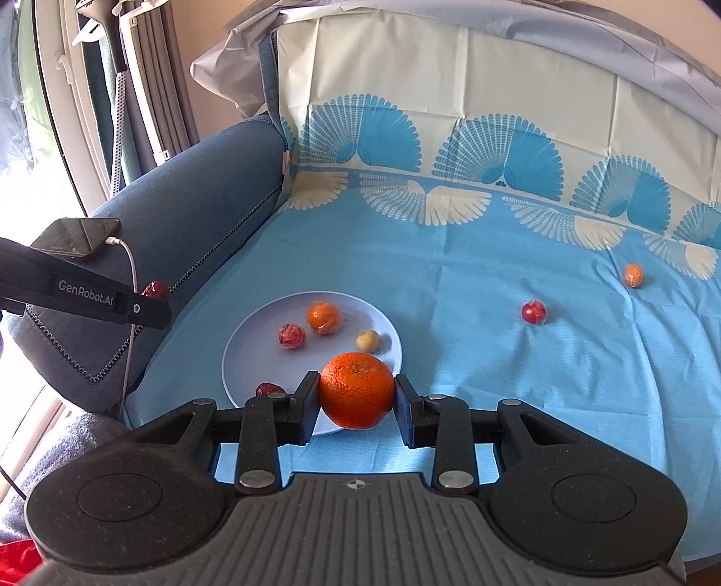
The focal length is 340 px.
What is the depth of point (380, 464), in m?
0.291
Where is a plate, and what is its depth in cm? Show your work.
Pixel: (253, 357)
Opposite edges: (222, 359), (392, 324)
Apparent size = √((392 - 222)² + (359 - 324)²) = 174 px
Real size ≈ 20.1 cm
Depth = focal length × real size / apparent size = 340 × 20.1 / 174 = 39.3 cm
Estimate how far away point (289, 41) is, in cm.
56.9
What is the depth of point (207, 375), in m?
0.362
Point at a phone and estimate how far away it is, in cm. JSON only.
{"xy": [91, 236], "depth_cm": 32.2}
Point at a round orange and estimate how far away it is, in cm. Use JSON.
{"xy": [356, 383], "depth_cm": 12.8}
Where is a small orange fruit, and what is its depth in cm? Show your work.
Pixel: (324, 316)
Opposite edges: (308, 321), (341, 314)
Apparent size = √((341 - 308)² + (321 - 314)²) = 34 px
Real size ≈ 4.0 cm
Depth = focal length × real size / apparent size = 340 × 4.0 / 34 = 40.0 cm
